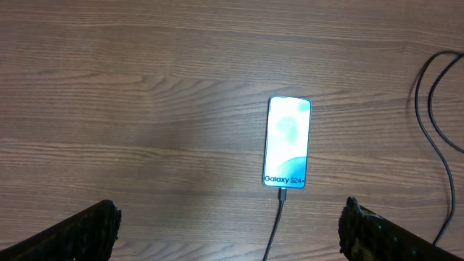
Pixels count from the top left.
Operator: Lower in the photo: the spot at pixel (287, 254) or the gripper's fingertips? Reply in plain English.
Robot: The spot at pixel (287, 254) is lower in the photo.
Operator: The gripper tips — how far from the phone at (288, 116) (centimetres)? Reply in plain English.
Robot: From the end effector fingertips to the phone it is 33.8 cm.
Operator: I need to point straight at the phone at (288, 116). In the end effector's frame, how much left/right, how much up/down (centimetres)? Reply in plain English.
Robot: To center the phone at (288, 116) on the tool axis, the gripper moves 9.8 cm right and 8.7 cm down.
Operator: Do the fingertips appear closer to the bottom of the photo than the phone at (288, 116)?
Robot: Yes.
